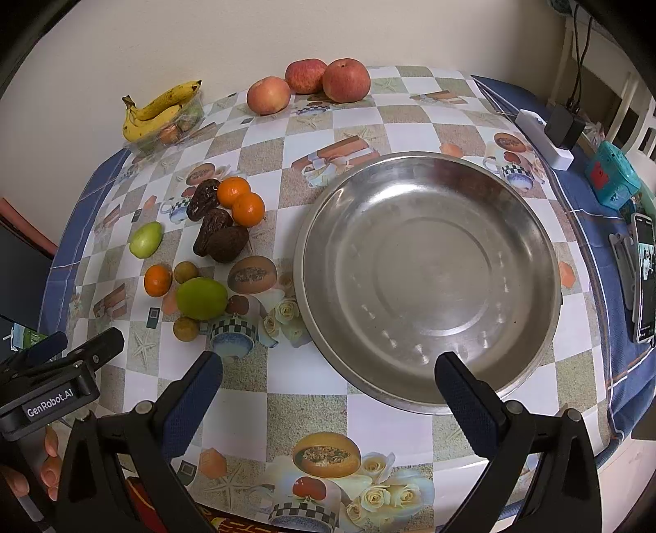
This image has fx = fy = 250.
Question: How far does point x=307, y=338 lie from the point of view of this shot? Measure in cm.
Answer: I'd say 20.3 centimetres.

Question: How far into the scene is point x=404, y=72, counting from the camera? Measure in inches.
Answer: It's roughly 13.2 inches from the lens.

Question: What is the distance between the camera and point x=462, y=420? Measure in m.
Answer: The camera is 0.073 metres from point x=462, y=420.

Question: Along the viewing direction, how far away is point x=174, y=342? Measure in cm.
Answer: Roughly 22.0 centimetres from the viewpoint.

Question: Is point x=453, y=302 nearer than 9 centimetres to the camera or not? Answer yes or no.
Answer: No.

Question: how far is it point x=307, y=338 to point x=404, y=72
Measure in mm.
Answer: Roughly 489 millimetres in a straight line.

